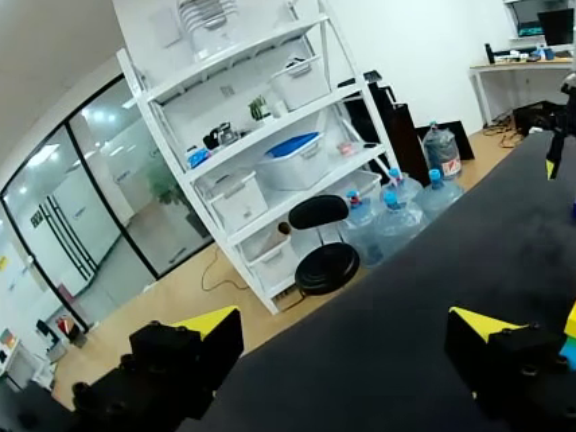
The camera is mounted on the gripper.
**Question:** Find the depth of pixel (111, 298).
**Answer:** About 3132 mm.

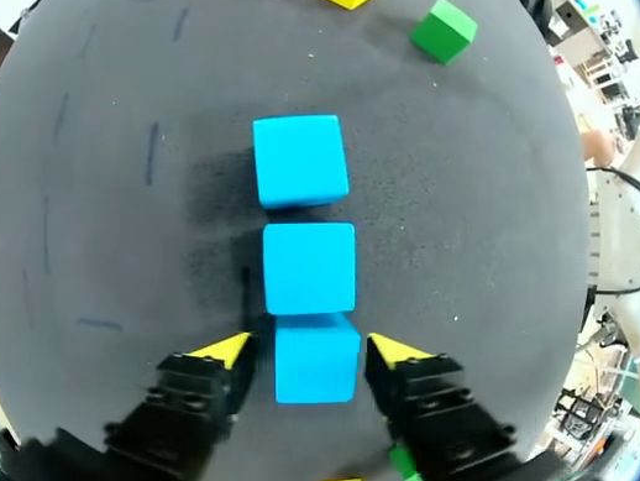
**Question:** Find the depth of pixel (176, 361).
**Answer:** About 71 mm.

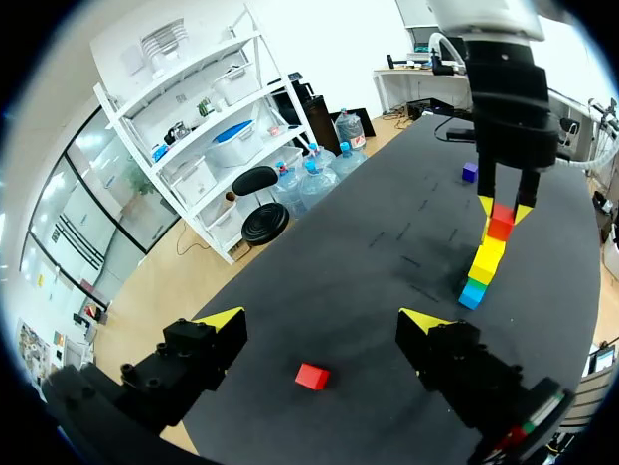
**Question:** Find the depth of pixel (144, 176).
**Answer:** About 2298 mm.

